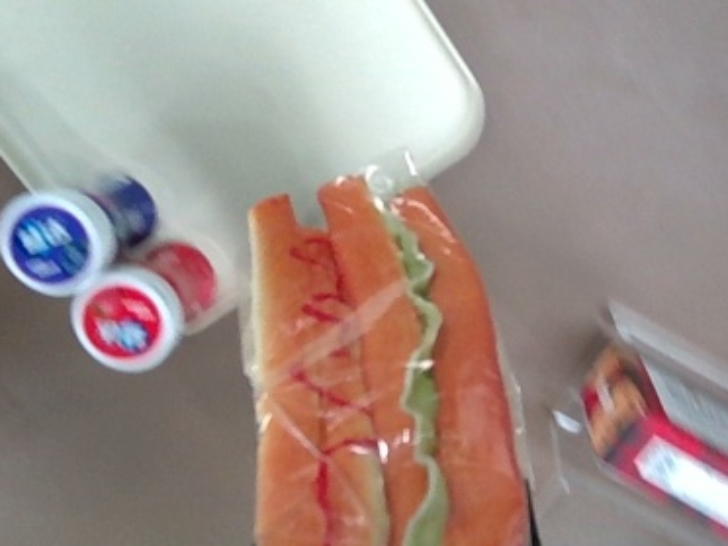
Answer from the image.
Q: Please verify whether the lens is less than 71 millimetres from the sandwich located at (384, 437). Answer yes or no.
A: No.
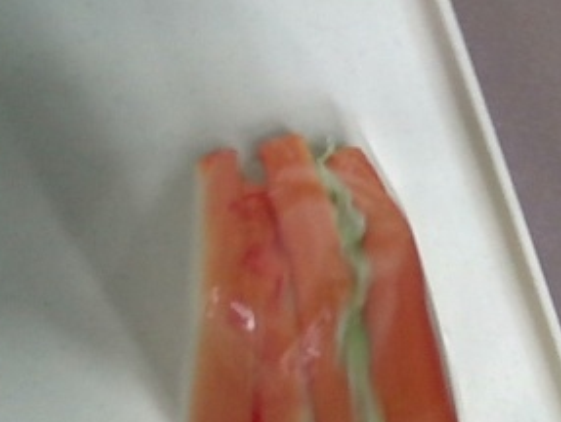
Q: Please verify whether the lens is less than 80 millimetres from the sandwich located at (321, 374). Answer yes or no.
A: No.
